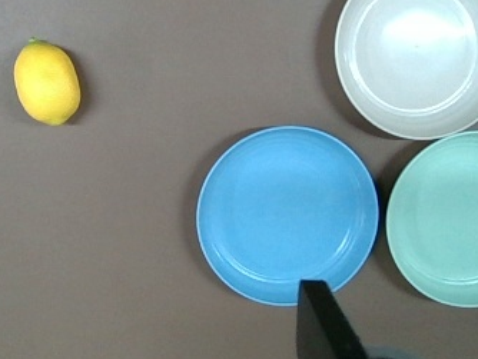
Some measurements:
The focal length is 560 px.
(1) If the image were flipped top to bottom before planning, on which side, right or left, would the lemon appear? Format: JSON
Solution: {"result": "left"}
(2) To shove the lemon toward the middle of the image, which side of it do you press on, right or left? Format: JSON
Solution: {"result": "left"}
